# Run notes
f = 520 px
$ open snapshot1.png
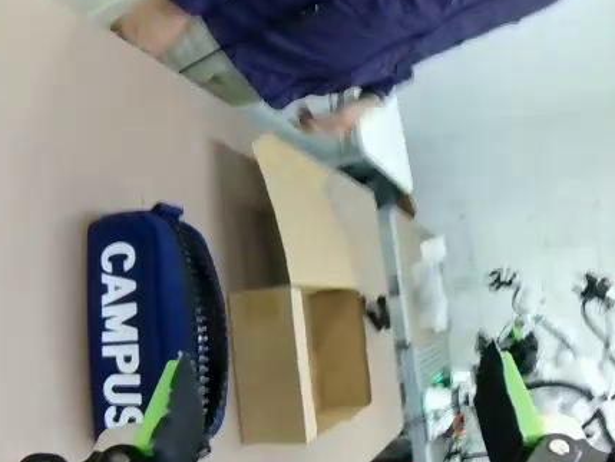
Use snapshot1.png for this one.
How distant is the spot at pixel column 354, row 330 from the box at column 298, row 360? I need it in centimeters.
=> 24
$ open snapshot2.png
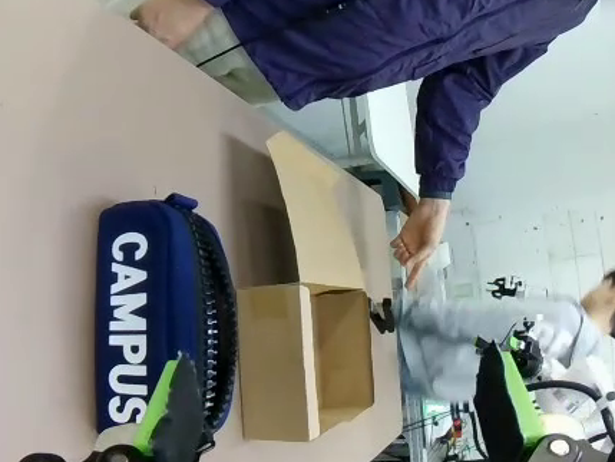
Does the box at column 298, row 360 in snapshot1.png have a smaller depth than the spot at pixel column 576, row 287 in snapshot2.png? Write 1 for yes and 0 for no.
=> 1
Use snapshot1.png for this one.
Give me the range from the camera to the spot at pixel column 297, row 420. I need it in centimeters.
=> 56
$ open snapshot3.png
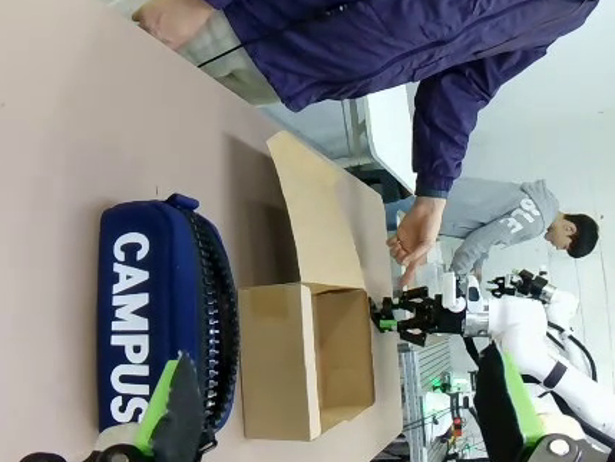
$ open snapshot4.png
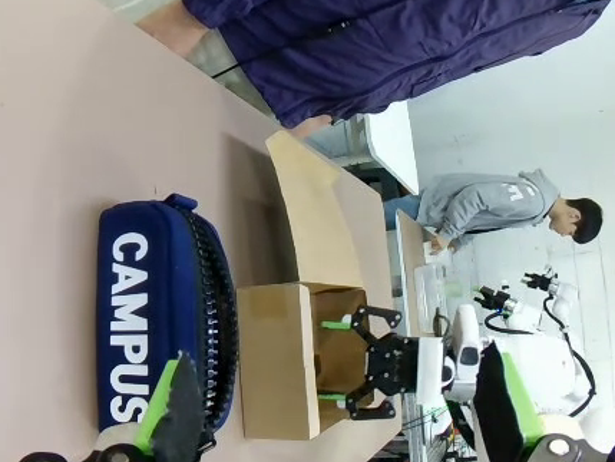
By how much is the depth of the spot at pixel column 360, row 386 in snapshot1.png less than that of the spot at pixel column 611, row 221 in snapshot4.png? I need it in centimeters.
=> 239
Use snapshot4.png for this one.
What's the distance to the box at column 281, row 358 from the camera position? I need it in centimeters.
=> 58
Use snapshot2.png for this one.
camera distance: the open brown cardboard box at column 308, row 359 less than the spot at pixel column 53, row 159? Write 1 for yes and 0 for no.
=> 0
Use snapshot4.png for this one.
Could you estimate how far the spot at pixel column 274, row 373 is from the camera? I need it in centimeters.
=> 58
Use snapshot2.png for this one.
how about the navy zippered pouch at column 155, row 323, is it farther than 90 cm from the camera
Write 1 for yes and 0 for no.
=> 0
